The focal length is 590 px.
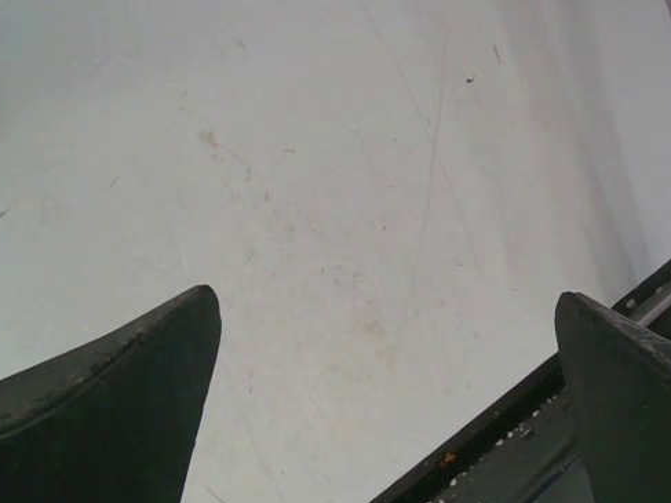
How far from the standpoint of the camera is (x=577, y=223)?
21.49 inches

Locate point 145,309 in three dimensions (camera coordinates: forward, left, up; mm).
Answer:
(353, 108, -33)

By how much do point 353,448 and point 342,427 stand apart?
0.056ft

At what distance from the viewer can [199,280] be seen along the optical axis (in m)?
0.37

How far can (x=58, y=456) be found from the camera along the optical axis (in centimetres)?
8.5

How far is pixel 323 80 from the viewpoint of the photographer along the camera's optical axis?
0.42m

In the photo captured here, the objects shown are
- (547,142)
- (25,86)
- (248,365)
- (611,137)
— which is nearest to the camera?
(25,86)

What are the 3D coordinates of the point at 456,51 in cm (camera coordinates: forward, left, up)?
(49.1, -10.4, 17.0)

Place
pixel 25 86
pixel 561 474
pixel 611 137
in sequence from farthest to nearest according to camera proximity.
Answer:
pixel 611 137, pixel 561 474, pixel 25 86

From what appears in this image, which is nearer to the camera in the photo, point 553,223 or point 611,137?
point 553,223

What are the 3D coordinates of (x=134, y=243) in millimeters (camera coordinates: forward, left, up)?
(354, 115, 5)

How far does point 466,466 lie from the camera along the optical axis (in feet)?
1.49

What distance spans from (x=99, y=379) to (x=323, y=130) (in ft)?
1.12

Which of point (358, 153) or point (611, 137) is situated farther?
point (611, 137)

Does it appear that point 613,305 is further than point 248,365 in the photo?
Yes

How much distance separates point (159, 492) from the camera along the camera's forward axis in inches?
4.70

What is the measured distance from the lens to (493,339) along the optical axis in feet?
1.58

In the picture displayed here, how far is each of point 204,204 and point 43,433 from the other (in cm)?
30.2

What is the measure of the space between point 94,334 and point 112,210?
70 mm

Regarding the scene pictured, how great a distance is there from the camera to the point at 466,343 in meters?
0.47

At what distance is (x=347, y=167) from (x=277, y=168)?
0.06 meters

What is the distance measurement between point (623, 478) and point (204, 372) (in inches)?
3.73

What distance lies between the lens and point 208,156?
0.38 meters
